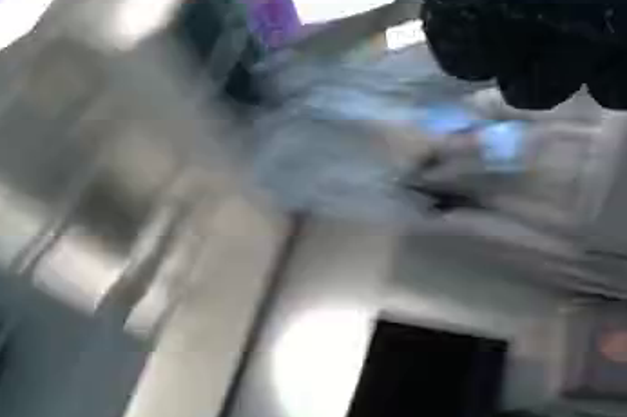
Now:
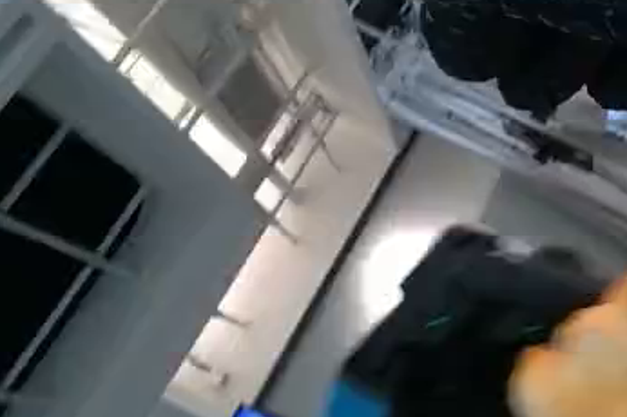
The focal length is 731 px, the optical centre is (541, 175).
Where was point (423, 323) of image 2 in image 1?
moved
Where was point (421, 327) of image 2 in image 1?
moved
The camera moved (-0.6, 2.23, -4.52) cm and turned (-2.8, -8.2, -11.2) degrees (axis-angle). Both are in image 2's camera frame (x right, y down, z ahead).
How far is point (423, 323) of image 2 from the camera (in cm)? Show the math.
Same point in image 1: it moved, so can't triangulate
Estimated depth: about 19.8 cm
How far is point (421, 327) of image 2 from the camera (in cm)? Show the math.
Same point in image 1: it moved, so can't triangulate
Estimated depth: about 19.8 cm
